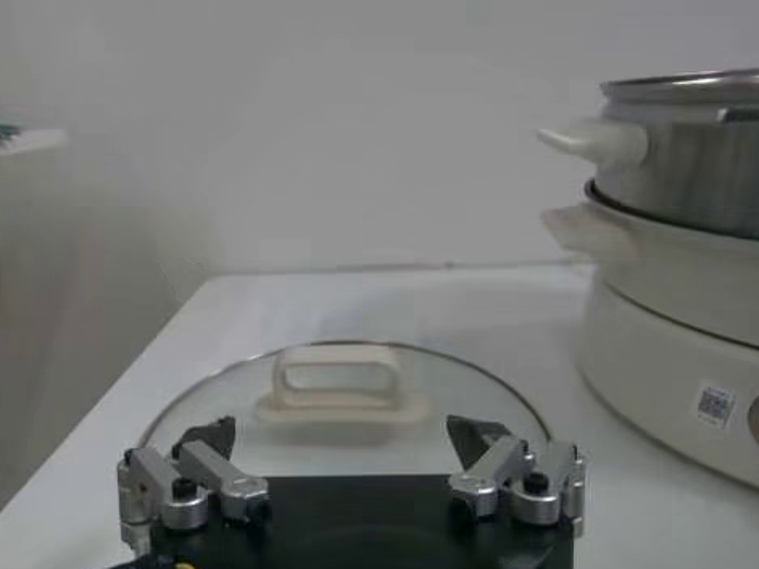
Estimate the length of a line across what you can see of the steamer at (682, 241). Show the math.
Real size ≈ 21.4 cm
Opposite edges: (682, 76), (682, 455)
Size in pixels = 455 - 76 = 379 px
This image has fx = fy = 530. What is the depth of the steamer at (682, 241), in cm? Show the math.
Depth = focal length · real size / size in pixels = 530 · 21.4 / 379 = 29.9 cm
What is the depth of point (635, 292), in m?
0.33
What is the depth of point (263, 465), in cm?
34.9
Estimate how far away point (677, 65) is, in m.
0.57
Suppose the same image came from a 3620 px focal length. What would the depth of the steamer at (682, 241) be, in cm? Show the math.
Depth = focal length · real size / size in pixels = 3620 · 21.4 / 379 = 204.4 cm
